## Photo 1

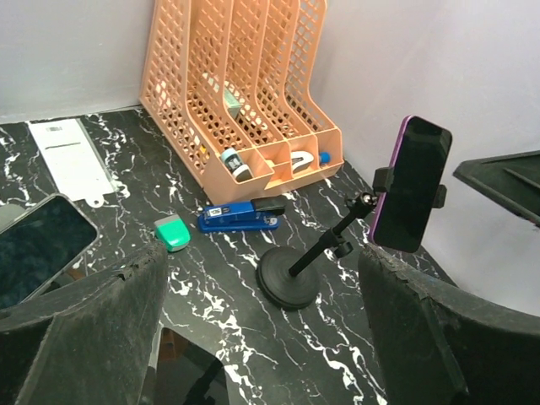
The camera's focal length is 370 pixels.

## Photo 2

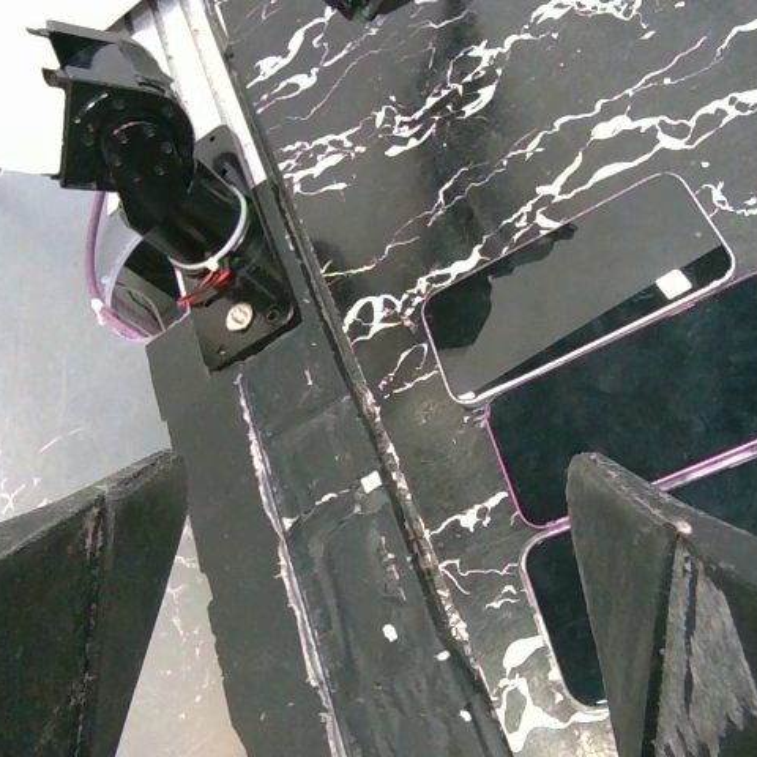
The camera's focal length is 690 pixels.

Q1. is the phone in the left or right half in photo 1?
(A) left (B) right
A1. (A)

